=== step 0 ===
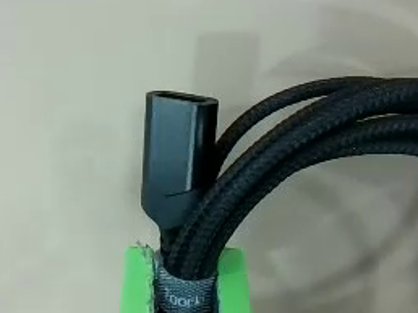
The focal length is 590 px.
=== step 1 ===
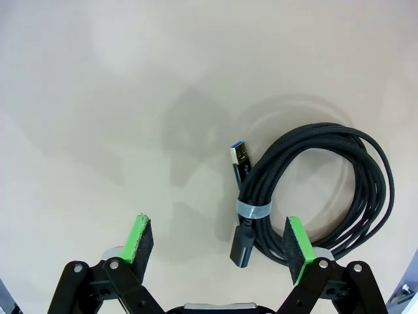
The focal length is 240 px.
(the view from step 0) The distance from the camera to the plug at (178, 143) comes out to 5.2 inches.
